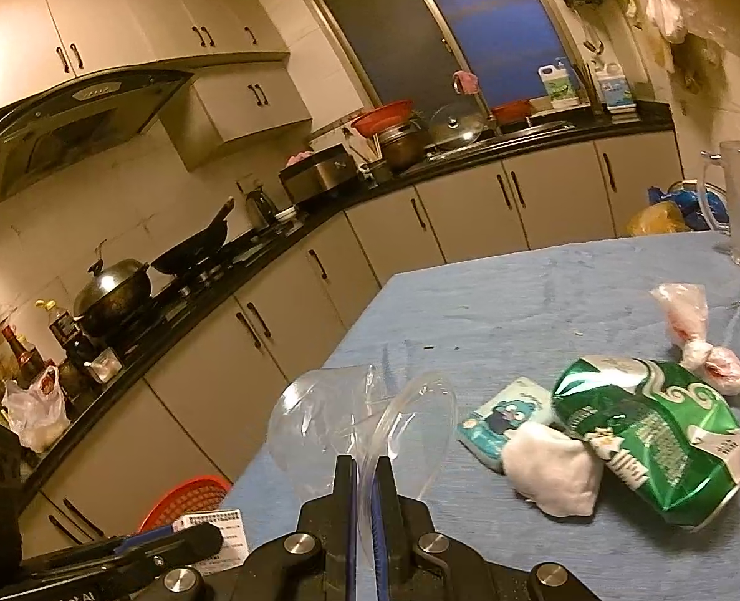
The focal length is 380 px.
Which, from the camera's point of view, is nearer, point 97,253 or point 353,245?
point 97,253

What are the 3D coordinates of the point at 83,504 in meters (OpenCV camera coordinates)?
(-0.653, 0.428, 0.592)

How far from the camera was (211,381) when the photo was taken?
3.246 feet

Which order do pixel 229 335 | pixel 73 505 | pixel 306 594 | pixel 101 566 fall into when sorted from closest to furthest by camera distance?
pixel 306 594 → pixel 101 566 → pixel 73 505 → pixel 229 335

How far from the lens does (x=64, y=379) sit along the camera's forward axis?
0.841 meters

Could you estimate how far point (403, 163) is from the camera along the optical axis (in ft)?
5.658

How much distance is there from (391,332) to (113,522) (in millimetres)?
795

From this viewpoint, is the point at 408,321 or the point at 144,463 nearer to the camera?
the point at 408,321

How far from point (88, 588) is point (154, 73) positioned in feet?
4.855

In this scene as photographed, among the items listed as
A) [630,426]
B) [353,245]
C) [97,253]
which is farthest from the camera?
[353,245]

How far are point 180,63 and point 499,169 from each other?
1349mm

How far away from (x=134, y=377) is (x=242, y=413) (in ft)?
1.192

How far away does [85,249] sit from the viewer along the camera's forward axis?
1.164 meters

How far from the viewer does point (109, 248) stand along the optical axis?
125.8cm

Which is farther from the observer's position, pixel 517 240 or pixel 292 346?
pixel 517 240

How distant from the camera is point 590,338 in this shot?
336 millimetres

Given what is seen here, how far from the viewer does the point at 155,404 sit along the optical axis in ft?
2.717

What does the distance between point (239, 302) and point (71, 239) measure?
77.1 centimetres

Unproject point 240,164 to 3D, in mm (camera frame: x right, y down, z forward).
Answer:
(-696, -775, 1942)

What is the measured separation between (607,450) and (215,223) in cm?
122.8

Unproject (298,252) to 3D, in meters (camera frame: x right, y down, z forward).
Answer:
(-0.262, -0.184, 1.407)

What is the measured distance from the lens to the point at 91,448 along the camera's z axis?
2.141ft

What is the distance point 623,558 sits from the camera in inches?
5.78
